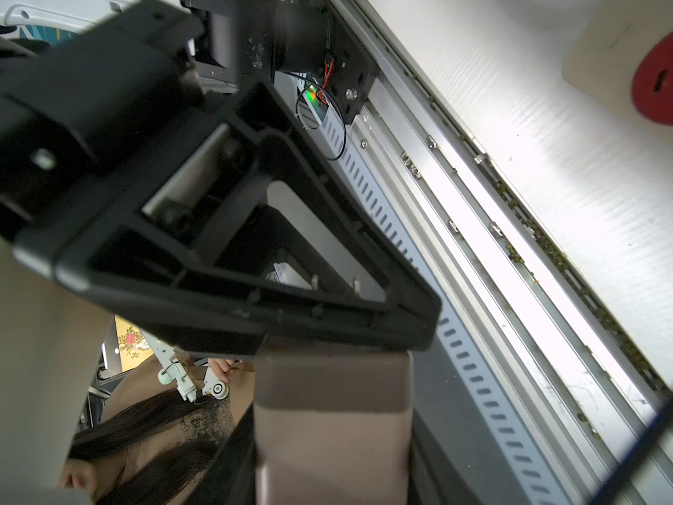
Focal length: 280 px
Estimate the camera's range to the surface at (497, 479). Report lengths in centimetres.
The surface at (497, 479) is at a depth of 27.7 cm.
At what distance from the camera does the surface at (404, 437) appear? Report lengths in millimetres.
In camera coordinates, the surface at (404, 437) has a depth of 71 mm.
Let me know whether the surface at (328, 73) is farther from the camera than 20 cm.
Yep
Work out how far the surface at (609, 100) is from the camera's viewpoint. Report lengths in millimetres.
The surface at (609, 100) appears at a camera distance of 138 mm.
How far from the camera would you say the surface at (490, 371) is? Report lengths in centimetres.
Seen from the camera, the surface at (490, 371) lies at a depth of 25.6 cm.
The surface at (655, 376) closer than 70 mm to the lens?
Nope
